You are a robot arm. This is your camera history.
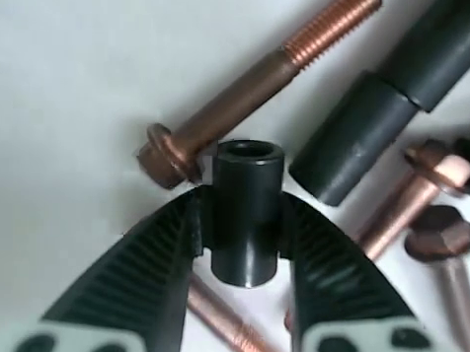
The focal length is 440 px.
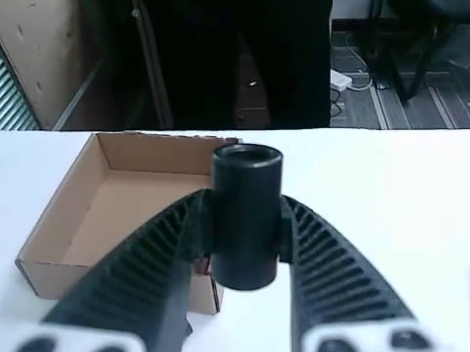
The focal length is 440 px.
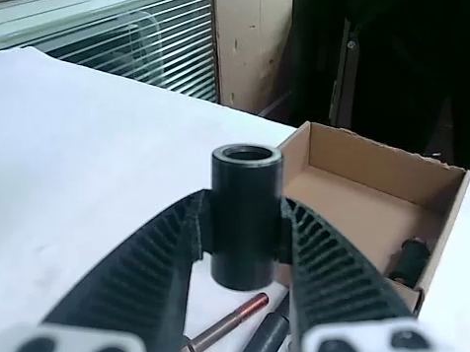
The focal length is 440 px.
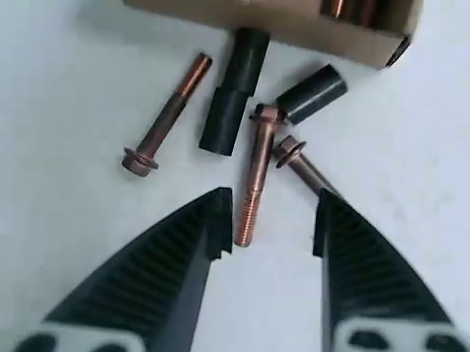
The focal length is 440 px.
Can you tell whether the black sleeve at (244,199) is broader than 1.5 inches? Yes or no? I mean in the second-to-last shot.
No.
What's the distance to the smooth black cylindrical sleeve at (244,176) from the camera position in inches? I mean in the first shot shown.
4.3 inches.
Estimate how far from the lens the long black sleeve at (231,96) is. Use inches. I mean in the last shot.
8.6 inches.
